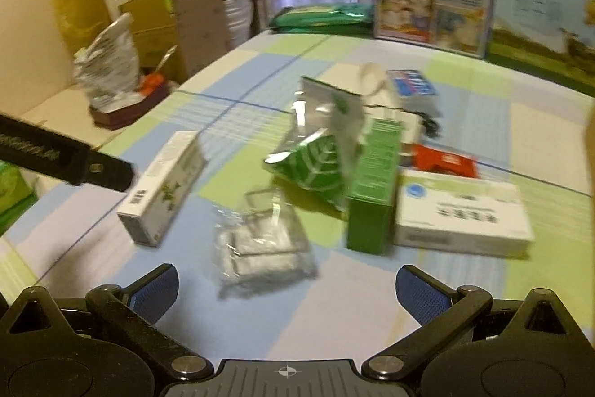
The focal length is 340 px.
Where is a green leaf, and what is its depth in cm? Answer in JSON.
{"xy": [318, 154], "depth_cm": 30.2}
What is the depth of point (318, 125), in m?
0.326
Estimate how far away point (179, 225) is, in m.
0.301
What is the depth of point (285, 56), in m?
0.568
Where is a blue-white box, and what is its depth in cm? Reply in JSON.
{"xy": [411, 83], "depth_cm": 40.3}
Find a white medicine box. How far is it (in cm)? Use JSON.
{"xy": [463, 218], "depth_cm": 24.4}
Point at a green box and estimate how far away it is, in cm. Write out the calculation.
Position in the image: (374, 191)
Edge pixels: (349, 182), (397, 188)
Span in pixels = √((397 − 349)² + (188 − 182)²) = 48 px
Real span ≈ 3.5 cm
Distance from the camera = focal length × real span ÷ span in pixels = 340 × 3.5 ÷ 48 = 24.8 cm
